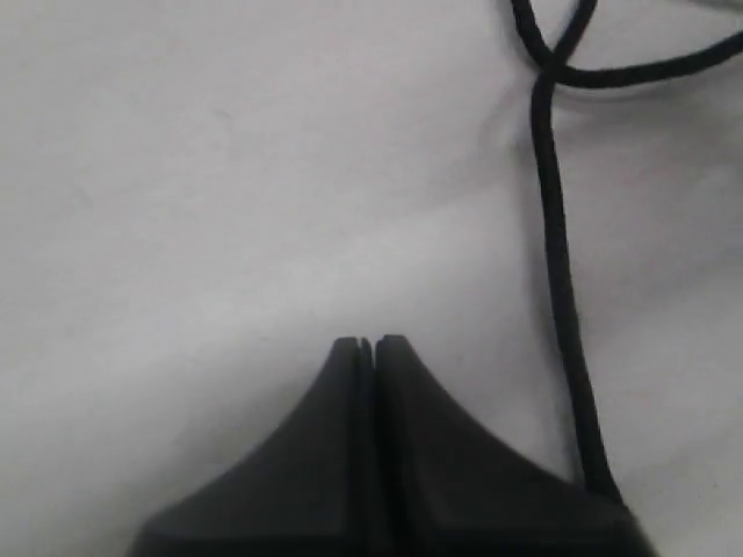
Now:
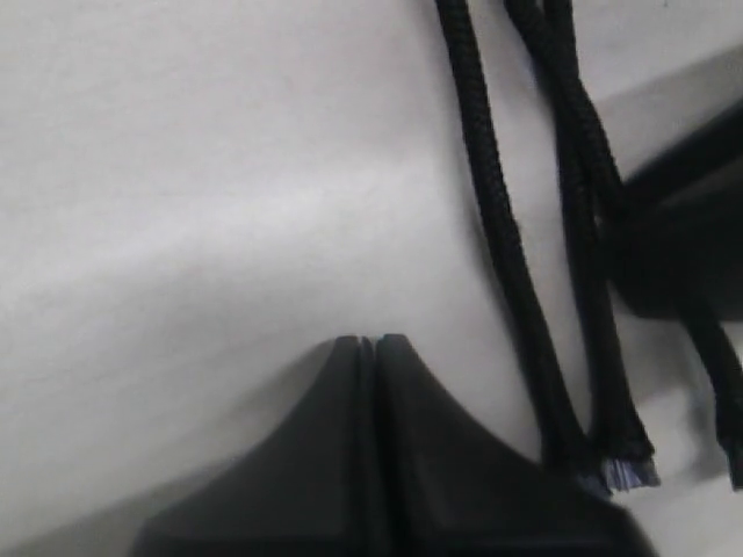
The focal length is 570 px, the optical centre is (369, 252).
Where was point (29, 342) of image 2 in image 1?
hidden
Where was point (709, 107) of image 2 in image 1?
out of view
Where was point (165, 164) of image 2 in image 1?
[441, 293]
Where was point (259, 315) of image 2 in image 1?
[504, 387]
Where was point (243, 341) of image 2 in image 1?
[496, 404]
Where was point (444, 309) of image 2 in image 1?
[622, 382]
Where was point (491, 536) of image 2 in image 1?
on the gripper
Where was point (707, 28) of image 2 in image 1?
out of view
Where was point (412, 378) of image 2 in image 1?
on the gripper
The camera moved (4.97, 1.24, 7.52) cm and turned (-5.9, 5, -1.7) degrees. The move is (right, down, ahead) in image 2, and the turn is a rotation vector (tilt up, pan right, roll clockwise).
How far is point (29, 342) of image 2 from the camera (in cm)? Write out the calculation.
Same point in image 1: hidden, so can't triangulate
Depth ≈ 11.0 cm
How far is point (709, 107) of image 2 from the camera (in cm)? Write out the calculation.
Same point in image 1: out of view, so can't triangulate
Depth ≈ 14.4 cm
